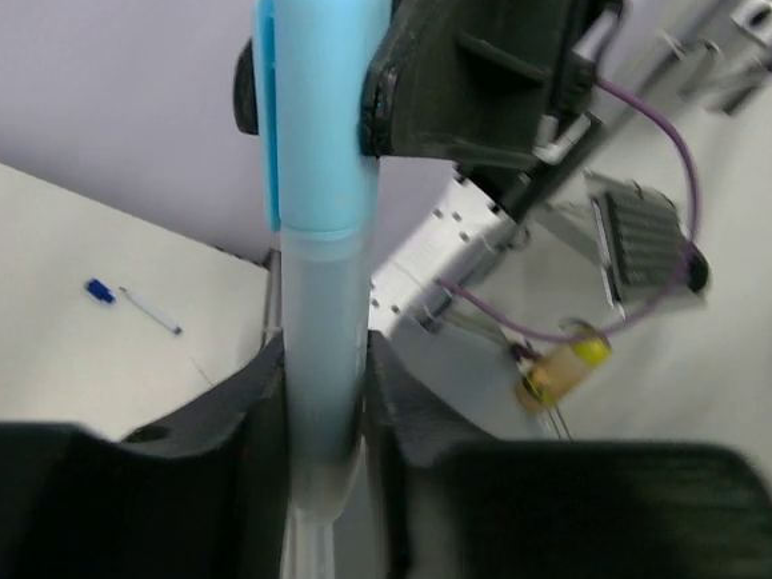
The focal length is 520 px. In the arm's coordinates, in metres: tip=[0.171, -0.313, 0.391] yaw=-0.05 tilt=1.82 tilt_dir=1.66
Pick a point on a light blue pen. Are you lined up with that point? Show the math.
Light blue pen: at (322, 20)
Spot straight below the gripper: (333, 338)
Offset right in the picture ≈ -0.041 m
Offset up in the picture ≈ -0.026 m (measured parallel to the ground, though from here the point appears above the landing spot)
Picture right, in the arm's axes = (cos(yaw), sin(yaw)) = (cos(-0.05), sin(-0.05)) = (0.999, -0.050)
Picture up, in the arm's axes = (-sin(yaw), cos(yaw)) = (0.050, 0.999)
Move = offset right * picture right + offset up * picture up = -0.041 * (0.999, -0.050) + (-0.026) * (0.050, 0.999) = (-0.042, -0.024) m
Goal = tip + move = (0.171, -0.313) + (-0.042, -0.024) = (0.129, -0.337) m
Length of the move = sqrt((-0.042)^2 + (-0.024)^2) = 0.048 m
Lined up (within 0.02 m)? 0.048 >= 0.02, so no
